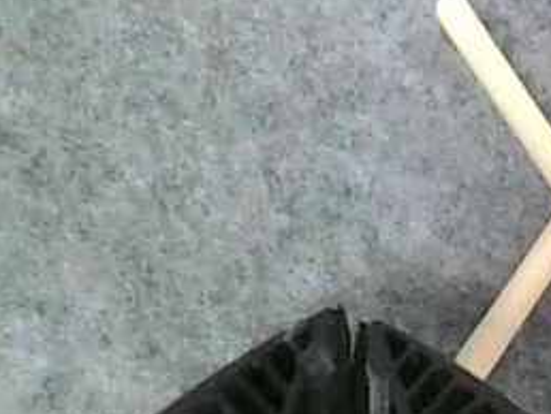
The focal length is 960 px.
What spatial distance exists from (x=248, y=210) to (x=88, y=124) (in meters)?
0.028

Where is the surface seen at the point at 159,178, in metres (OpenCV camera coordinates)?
(-0.018, -0.005, 0.158)

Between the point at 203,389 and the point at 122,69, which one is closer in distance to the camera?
the point at 203,389

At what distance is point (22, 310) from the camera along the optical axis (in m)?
0.151

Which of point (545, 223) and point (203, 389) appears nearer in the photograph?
point (203, 389)

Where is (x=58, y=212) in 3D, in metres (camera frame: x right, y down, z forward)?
(-0.033, 0.001, 0.155)

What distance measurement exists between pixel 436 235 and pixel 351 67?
0.033m

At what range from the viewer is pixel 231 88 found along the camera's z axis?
0.163m

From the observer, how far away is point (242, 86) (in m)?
0.163

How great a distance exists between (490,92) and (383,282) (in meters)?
0.039

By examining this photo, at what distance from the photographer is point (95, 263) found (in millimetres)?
154

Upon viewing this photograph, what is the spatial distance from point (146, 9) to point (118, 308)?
0.050 metres

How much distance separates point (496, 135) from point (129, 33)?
0.064m

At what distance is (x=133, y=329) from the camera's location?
0.152 m

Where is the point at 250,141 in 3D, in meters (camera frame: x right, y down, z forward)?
(-0.004, -0.011, 0.161)

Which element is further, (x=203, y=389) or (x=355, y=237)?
(x=355, y=237)

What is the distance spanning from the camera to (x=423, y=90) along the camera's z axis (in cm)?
16.6

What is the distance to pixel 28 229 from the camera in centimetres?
15.4

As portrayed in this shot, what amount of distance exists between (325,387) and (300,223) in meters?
0.048

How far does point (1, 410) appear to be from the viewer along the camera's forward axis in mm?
148

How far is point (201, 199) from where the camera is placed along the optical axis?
0.158 metres
